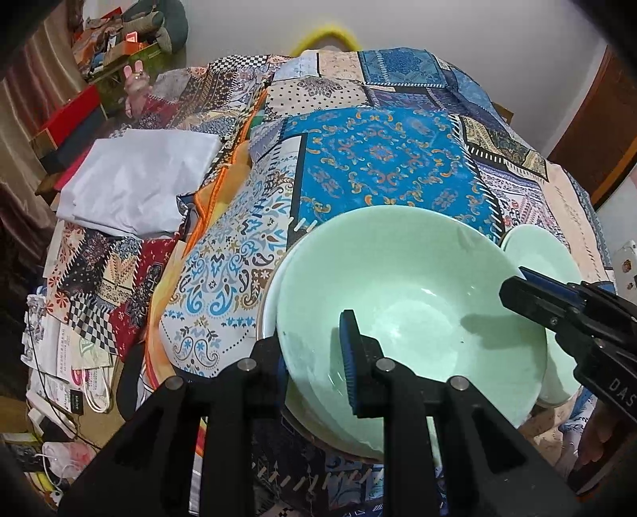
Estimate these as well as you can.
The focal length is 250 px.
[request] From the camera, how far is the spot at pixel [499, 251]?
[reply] Roughly 4.9 in.
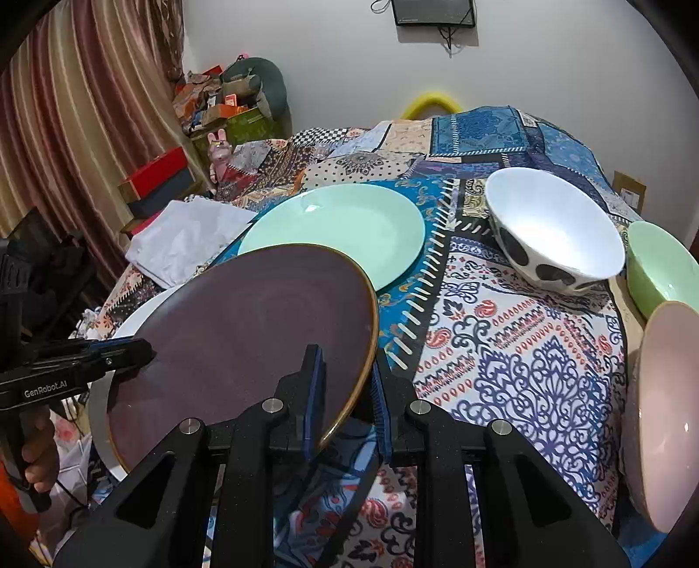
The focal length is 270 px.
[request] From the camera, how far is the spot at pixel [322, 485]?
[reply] Roughly 4.6 in.
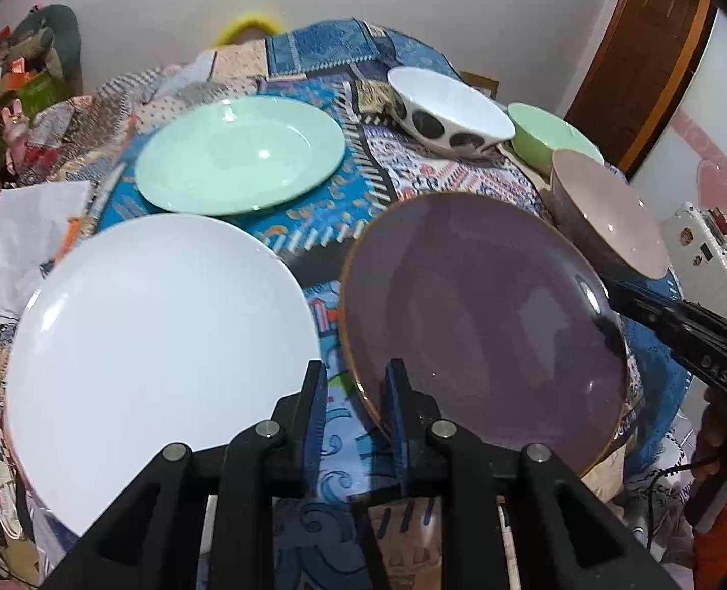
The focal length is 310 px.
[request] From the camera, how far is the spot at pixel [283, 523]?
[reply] Roughly 4.2 in.
